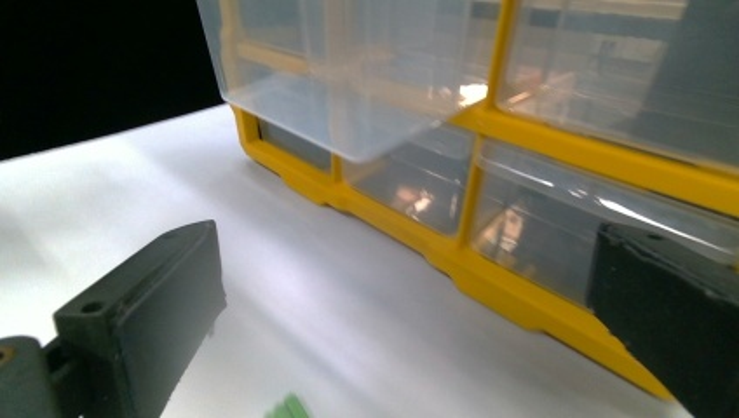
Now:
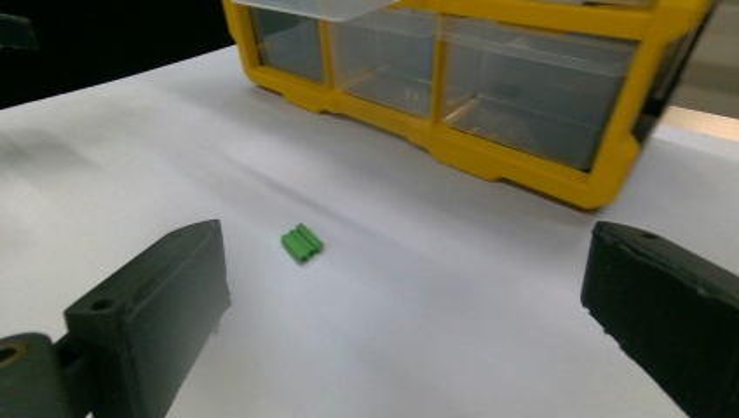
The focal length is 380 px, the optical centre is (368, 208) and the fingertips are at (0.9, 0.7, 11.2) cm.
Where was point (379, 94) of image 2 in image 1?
[394, 199]
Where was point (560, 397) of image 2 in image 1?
out of view
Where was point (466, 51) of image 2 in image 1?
[505, 183]
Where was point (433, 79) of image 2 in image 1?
[463, 202]
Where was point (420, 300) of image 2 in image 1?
out of view
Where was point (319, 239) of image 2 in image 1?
out of view
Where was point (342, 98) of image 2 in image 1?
[350, 195]
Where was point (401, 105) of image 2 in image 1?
[421, 216]
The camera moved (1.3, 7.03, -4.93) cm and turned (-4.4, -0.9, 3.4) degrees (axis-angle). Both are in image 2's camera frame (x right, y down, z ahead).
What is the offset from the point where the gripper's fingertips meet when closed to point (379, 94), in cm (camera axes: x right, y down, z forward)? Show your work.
In image 1: (394, 199)
Lens distortion: small
Without the rotation = (394, 199) rotated by (4.4, 0.9, -3.4) degrees = (399, 168)
Parallax in y = 168 - 94 = 74 px
Pixels from centre = 168 - 208 = -40 px
Depth = (focal length * move down - pixels from centre * move ahead) / parallax = (380 * 7.03 - (-40) * (-4.93)) / 74 = (2671.4 - 197.2) / 74 = 2474.2 / 74 = 33.4 cm
Right of the camera = (x - centre x) * depth / focal length = (379 - 368) * 33.4 / 380 = 1.0 cm
Down from the camera = (y - centre y) * depth / focal length = (94 - 208) * 33.4 / 380 = -10.0 cm
Offset = (right, down, depth) - fingertips = (1.0, -10.0, 33.4) - (0.9, 0.7, 11.2) = (0.1, -10.7, 22.2) cm
Between the fingers? no
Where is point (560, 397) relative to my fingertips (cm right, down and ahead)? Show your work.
In image 1: out of view, so can't triangulate
Depth by eye ~ 15.9 cm
Right of the camera = (x - centre x) * depth / focal length = (560 - 368) * 15.9 / 380 = 8.0 cm
Down from the camera = (y - centre y) * depth / focal length = (397 - 208) * 15.9 / 380 = 7.9 cm
Offset = (right, down, depth) - fingertips = (8.0, 7.9, 15.9) - (0.9, 0.7, 11.2) = (7.1, 7.2, 4.7) cm
Between the fingers? no
